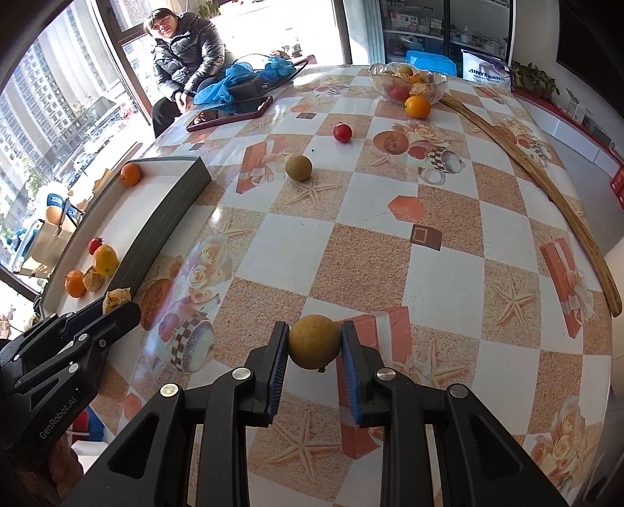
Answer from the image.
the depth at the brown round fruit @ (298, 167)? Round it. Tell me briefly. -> Measured from the camera, the brown round fruit @ (298, 167) is 21 centimetres away.
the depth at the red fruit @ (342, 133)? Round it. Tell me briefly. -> The distance between the lens and the red fruit @ (342, 133) is 24 centimetres.
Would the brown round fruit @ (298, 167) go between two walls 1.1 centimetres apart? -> No.
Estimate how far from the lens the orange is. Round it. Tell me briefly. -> Relative to the camera, the orange sits at a depth of 24 centimetres.
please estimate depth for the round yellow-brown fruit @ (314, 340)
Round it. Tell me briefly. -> From where the picture was taken, the round yellow-brown fruit @ (314, 340) is about 10 centimetres away.
